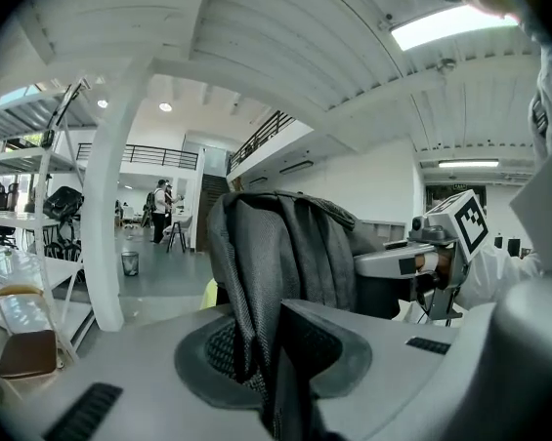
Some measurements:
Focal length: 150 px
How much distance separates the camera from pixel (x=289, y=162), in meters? 3.841 meters.
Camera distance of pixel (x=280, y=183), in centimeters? 439.8 centimeters.
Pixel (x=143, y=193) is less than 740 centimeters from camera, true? Yep.
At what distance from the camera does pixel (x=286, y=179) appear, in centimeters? 421.7 centimeters.
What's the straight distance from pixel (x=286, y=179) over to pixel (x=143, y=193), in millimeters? 5328 millimeters.
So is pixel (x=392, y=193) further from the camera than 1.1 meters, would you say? Yep.
